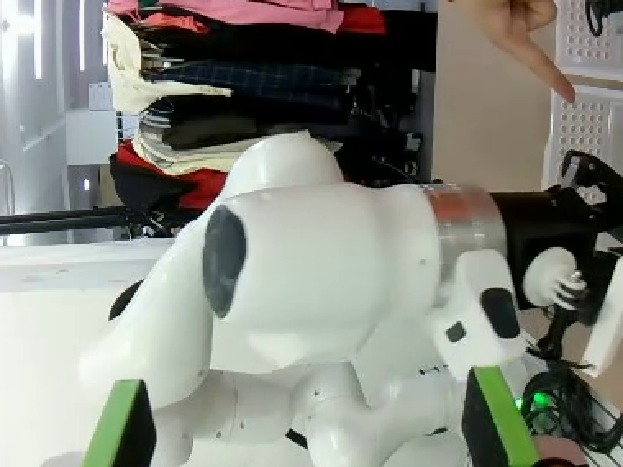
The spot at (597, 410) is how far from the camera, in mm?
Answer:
Approximately 799 millimetres.
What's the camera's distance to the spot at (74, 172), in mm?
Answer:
I'd say 5763 millimetres.
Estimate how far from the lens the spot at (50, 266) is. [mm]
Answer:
Close to 2072 millimetres.
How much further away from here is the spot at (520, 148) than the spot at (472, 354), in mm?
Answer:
by 393 millimetres
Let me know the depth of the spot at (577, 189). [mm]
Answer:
406 millimetres from the camera.
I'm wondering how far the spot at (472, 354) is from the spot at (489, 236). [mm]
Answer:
Estimated: 73 millimetres.
